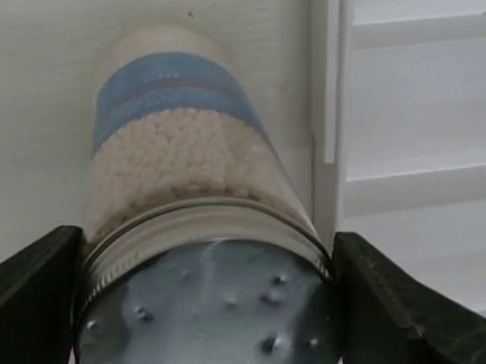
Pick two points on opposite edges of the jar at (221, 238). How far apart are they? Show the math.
Real span ≈ 5.5 cm
Edge pixels: (85, 225), (323, 249)
Span in pixels = √((323 − 85)² + (249 − 225)²) = 239 px
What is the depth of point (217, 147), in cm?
15.6
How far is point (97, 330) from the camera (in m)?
0.121
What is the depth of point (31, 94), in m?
0.276
